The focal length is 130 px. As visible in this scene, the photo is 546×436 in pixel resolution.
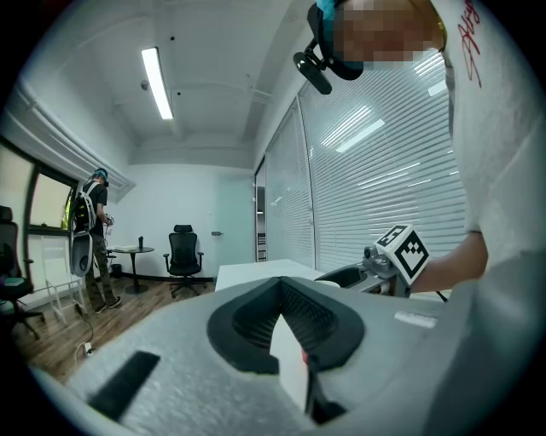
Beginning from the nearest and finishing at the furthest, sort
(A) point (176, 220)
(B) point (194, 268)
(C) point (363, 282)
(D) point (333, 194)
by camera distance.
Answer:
(C) point (363, 282)
(D) point (333, 194)
(B) point (194, 268)
(A) point (176, 220)

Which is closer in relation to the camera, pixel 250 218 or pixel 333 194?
pixel 333 194

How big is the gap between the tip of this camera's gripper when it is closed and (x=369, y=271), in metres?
0.164

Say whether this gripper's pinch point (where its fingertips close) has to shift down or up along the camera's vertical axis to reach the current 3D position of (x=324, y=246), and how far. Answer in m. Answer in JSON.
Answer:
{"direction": "down", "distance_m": 0.150}

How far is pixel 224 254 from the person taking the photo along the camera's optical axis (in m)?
2.544

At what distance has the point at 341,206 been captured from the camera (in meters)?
0.682

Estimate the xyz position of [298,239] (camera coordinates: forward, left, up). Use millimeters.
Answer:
(1071, -170, -208)

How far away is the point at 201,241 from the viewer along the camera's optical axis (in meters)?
2.415

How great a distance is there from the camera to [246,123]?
2571mm

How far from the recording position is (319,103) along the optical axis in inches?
31.66

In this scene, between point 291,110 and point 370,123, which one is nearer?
point 370,123

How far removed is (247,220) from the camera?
2827 mm

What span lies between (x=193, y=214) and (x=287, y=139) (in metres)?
2.352

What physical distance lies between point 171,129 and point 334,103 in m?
3.669

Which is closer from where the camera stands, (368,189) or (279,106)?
(368,189)

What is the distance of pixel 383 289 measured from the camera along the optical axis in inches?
5.27

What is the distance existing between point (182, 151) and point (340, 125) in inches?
135.10

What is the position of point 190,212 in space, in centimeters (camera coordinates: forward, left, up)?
(241.4, 184.7, 6.1)

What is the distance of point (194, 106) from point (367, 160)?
3246mm

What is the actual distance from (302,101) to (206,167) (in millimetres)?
2520

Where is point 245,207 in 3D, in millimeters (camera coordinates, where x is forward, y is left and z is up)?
(2847, 742, 181)

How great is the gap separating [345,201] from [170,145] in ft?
12.782

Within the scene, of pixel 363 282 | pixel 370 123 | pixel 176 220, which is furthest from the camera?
pixel 176 220

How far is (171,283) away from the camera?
1934mm

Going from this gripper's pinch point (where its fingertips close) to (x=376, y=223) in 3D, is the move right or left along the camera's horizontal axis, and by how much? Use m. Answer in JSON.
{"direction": "right", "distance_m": 0.429}

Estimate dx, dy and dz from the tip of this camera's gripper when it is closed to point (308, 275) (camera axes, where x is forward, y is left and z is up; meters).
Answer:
(0.623, -0.177, -0.316)

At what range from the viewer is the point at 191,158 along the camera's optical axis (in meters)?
2.568
